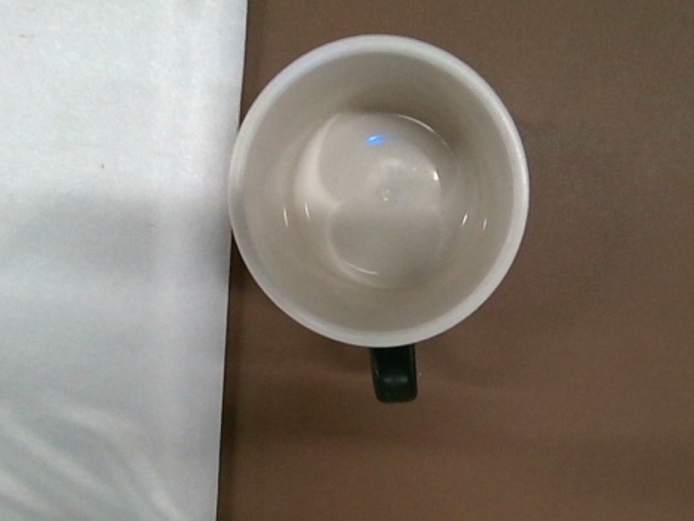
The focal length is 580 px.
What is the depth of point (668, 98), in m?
0.25
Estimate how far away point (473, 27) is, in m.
0.24
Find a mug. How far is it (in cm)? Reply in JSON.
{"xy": [377, 178], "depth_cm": 25.9}
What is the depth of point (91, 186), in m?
0.27
